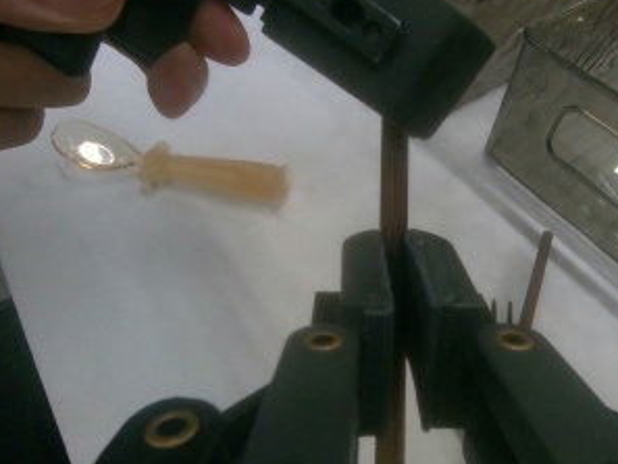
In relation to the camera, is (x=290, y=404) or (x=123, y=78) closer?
(x=290, y=404)

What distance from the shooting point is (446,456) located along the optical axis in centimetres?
17.1

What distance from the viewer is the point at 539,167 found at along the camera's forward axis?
22.2 centimetres

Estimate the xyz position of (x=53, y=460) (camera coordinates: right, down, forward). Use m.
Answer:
(-0.157, 0.142, 0.294)

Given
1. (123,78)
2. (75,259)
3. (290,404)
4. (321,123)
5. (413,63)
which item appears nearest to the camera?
(290,404)

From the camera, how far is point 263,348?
0.200 m

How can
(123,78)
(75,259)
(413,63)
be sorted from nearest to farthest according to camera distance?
(413,63) < (75,259) < (123,78)

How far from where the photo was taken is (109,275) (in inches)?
8.82

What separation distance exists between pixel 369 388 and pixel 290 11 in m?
0.068

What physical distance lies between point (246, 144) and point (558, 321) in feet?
0.623

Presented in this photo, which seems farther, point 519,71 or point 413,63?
point 519,71

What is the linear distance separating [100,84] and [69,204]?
0.313 feet

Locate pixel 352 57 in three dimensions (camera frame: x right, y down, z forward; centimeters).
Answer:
(0.8, -3.2, 8.4)

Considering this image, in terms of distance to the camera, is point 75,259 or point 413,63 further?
point 75,259

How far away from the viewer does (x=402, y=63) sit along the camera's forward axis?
81mm

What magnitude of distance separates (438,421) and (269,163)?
0.203m

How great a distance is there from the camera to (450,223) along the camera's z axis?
23.1 centimetres

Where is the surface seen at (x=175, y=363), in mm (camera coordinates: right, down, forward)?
(-56, 56, 198)

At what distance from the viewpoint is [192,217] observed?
0.789 feet

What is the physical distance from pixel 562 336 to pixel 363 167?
133mm

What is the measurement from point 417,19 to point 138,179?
0.687ft

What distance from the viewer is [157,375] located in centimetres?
19.6

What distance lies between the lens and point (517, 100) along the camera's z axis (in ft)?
0.701
